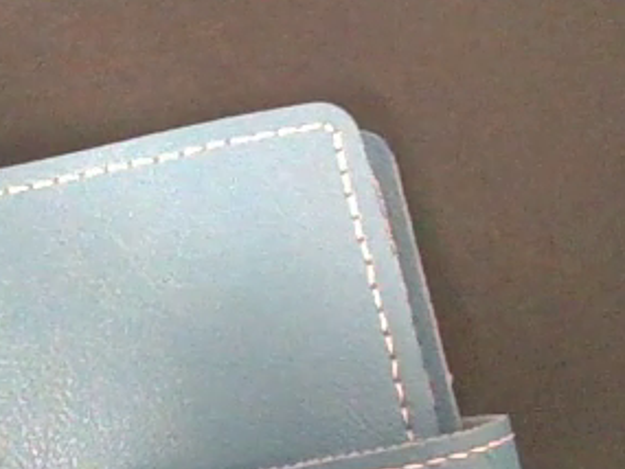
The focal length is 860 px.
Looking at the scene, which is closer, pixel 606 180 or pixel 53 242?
pixel 53 242

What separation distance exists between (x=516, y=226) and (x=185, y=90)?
51 millimetres

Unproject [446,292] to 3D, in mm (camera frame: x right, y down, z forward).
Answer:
(19, 8, 120)

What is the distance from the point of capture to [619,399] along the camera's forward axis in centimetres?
11.9

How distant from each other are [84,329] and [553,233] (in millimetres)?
66

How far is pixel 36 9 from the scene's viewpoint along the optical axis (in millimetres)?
124

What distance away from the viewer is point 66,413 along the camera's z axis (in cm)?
9.9

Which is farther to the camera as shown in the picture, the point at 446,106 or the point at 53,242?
the point at 446,106

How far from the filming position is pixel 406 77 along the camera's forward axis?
125 millimetres

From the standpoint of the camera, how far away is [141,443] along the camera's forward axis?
0.099 metres

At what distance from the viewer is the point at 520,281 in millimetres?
121

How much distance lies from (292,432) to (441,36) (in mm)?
62

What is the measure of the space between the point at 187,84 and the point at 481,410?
0.202ft

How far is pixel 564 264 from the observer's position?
12.2 cm

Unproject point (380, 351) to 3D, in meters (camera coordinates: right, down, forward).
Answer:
(0.008, 0.014, 0.103)

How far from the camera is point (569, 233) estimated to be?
12.2 cm

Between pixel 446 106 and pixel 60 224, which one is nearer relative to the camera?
pixel 60 224

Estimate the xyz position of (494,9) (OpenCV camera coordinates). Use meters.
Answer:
(0.027, -0.033, 0.127)

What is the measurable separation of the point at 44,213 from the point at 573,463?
0.254 ft

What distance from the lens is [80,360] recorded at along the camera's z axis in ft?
0.330

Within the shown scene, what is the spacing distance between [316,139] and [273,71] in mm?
22
